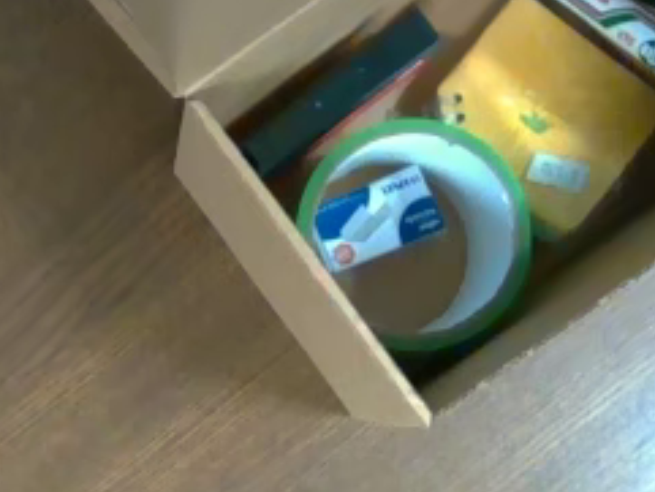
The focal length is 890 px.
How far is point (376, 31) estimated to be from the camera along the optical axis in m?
0.399

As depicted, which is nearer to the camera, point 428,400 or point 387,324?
point 428,400

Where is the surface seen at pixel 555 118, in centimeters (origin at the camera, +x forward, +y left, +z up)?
(39.7, -9.0, 5.1)

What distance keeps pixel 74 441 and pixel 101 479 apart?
20mm

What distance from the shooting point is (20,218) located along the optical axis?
14.69 inches

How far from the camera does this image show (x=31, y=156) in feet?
1.241

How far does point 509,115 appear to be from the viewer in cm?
39.7

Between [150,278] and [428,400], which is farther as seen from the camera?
[150,278]

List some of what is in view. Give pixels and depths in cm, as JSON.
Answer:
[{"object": "box", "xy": [311, 297], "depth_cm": 30.7}]

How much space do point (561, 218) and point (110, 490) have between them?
21.9cm

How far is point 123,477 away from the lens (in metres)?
0.365

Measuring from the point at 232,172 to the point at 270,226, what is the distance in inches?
0.86

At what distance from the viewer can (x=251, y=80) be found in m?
0.334

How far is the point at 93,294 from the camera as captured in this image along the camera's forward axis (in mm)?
374

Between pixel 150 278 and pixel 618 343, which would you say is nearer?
pixel 150 278

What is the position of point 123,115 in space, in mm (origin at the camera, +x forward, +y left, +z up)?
(389, 90, 58)

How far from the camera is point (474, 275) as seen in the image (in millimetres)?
385

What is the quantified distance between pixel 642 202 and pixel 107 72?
237 millimetres
